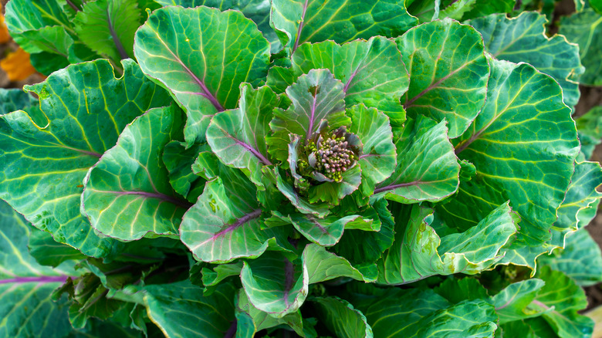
Q: What's the depth of the flower bud cluster at column 333, row 157 in this frame? Round it.
A: Around 60 cm.
Q: What depth would a depth sensor at the camera report for the ruffled leaf at column 202, row 59? Round it.
A: Around 64 cm.
Q: Does the plant center rosette at column 327, row 143 sit beyond the 30 cm mark from the camera?
A: Yes.
Q: From this vantage point, how far off is the point at column 18, row 153? Round it.
A: Around 62 cm.
Q: Estimate the distance from the camera to the large green leaf at column 516, row 152. Round it.
A: Around 68 cm.
Q: Which is the closer of the two, the point at column 94, row 206 or the point at column 401, row 24?
A: The point at column 94, row 206.
Q: What distance is the point at column 158, row 56 from the camera at? Round it.
A: Around 61 cm.
